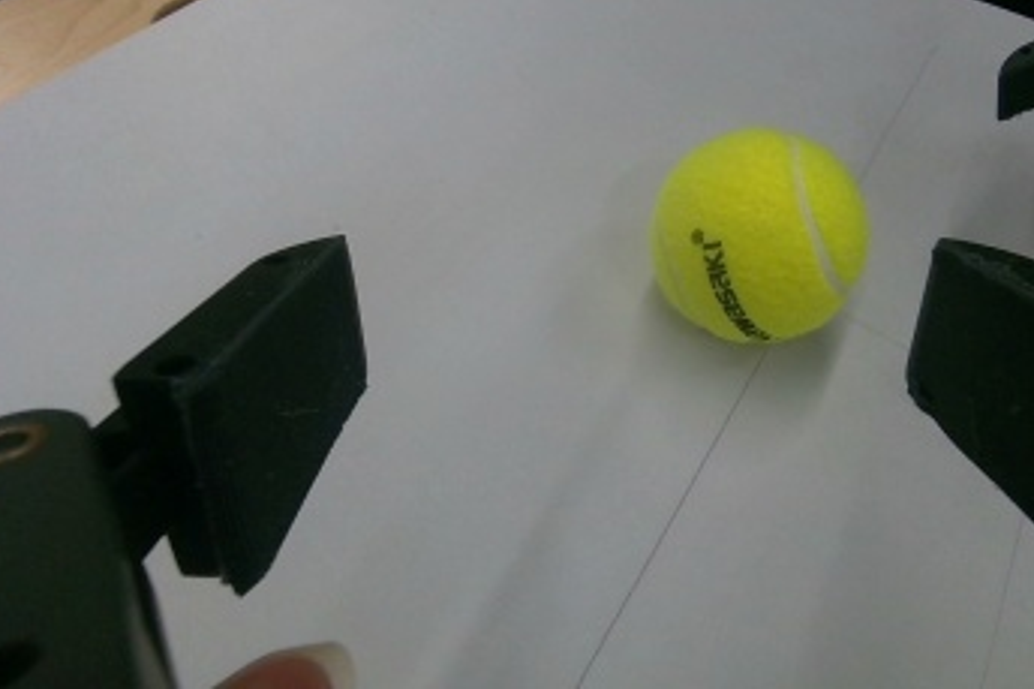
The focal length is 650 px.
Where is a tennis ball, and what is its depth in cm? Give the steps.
Location: (761, 227)
Edges: (653, 236), (867, 236)
Size in the image = 867 - 653 = 214 px
Real size ≈ 6.1 cm
Depth = focal length · real size / size in the image = 650 · 6.1 / 214 = 18.5 cm
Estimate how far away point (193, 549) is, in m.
0.069
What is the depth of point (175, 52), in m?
0.277
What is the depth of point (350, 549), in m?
0.174
